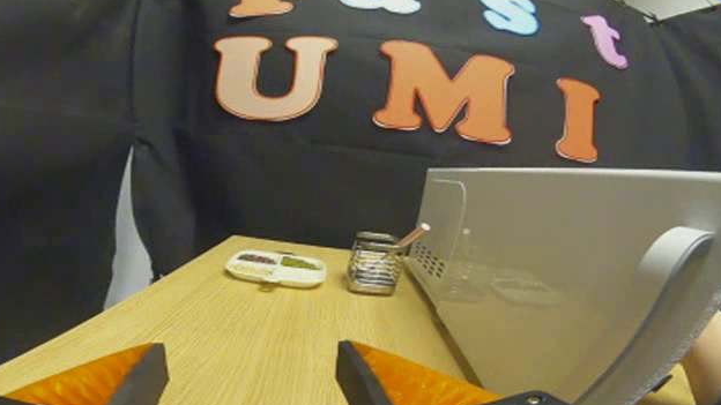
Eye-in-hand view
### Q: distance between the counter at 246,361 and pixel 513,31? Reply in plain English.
Measured point to point, the counter at 246,361 and pixel 513,31 are 107.4 cm apart.

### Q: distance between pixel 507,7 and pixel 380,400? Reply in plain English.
Measured point to point, pixel 507,7 and pixel 380,400 are 115.8 cm apart.

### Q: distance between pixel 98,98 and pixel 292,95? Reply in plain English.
Measured point to point, pixel 98,98 and pixel 292,95 are 50.8 cm apart.

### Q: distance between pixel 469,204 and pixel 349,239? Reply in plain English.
Measured point to point, pixel 469,204 and pixel 349,239 are 54.7 cm apart.

